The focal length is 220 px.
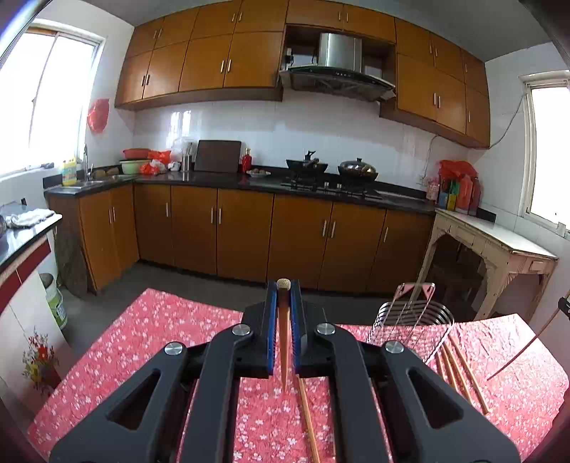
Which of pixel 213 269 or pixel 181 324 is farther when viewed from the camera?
pixel 213 269

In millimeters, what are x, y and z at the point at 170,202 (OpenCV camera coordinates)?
(-833, -214, 1443)

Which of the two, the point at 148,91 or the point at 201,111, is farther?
the point at 201,111

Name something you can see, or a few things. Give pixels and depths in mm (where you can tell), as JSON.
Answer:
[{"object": "wooden chopstick", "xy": [283, 342]}, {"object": "red flowered tablecloth", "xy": [160, 338], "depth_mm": 331}, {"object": "metal wire utensil holder", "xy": [410, 313]}, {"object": "thin curved stick", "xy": [523, 349]}]

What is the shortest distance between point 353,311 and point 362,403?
154.6 centimetres

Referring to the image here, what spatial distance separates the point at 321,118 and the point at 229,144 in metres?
0.839

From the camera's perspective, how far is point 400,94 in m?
1.266

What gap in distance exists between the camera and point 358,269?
151.6 centimetres

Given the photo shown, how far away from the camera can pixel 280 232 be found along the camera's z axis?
1.459 m

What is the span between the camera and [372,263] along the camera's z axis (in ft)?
4.892

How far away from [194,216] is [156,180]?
1.381 feet

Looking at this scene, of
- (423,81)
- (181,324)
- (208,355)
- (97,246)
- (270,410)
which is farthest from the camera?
(423,81)

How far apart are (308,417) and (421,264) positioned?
1616mm

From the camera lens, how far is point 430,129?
152.8cm

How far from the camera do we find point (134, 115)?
1.777 m

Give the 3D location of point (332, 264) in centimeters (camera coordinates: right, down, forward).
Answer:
(33.6, 22.9, 151.0)

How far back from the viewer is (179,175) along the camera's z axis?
164.9 cm

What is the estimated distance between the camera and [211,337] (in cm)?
36.8
